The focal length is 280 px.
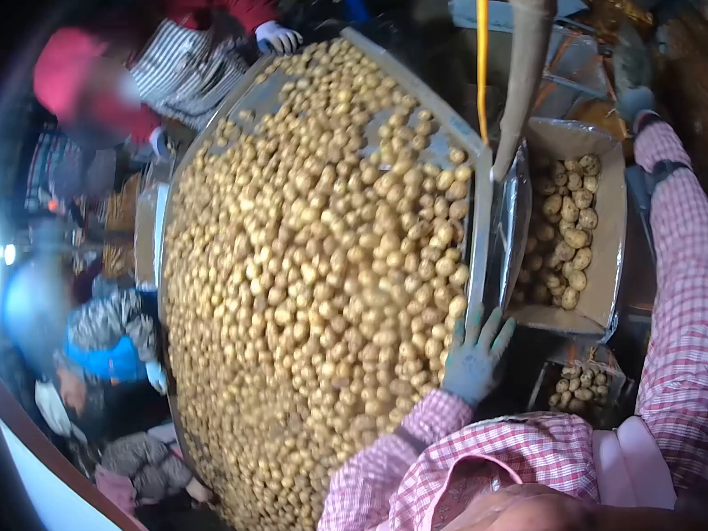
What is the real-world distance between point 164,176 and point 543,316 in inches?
68.94

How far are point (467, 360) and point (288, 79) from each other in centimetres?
89.0

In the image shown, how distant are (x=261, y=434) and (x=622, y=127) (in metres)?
1.30

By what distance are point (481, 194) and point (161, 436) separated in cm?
159.1

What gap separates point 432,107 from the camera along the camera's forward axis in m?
0.51

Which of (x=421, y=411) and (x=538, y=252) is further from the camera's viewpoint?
(x=538, y=252)

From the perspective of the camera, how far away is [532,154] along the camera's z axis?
0.50 meters

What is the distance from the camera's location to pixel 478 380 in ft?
1.28

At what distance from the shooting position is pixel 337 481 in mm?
311

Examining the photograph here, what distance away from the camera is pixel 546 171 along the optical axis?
0.54m

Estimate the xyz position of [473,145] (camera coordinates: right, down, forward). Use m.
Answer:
(0.217, -0.231, 0.455)

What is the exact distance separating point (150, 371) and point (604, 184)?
4.735 ft

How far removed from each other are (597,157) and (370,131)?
0.57m

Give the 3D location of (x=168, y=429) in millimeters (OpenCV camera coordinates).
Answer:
(-951, 768, 962)

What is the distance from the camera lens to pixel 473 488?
179 millimetres

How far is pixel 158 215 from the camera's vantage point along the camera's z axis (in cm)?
87.7

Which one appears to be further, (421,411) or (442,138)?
(442,138)

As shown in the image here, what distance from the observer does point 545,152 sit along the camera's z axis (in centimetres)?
50.8

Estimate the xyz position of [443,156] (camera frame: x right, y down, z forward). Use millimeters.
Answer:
(184, -234, 537)

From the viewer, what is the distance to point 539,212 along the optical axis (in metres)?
0.56
